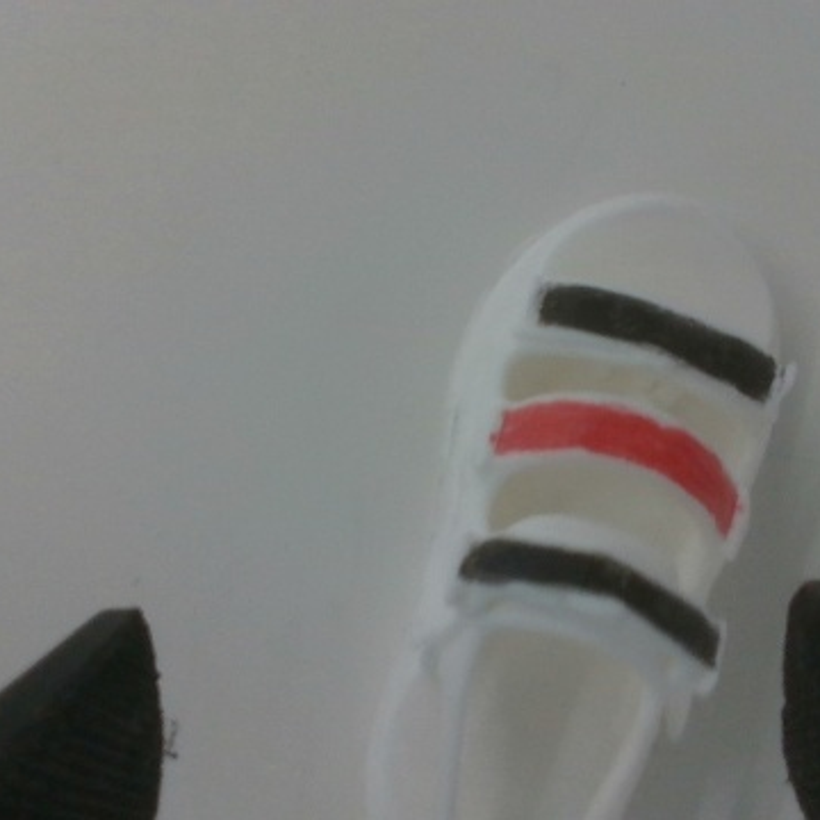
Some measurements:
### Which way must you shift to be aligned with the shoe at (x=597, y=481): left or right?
Right for the shoe at (x=597, y=481).

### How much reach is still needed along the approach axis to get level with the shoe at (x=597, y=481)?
It's 1.5 inches.

